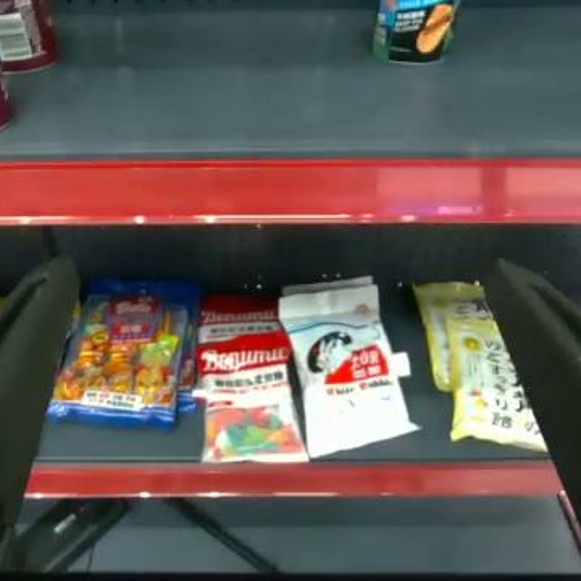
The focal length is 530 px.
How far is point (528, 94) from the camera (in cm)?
38.6
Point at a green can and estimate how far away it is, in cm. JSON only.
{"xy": [428, 33], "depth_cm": 41.6}
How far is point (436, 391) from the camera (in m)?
0.692
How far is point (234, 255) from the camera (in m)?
0.778
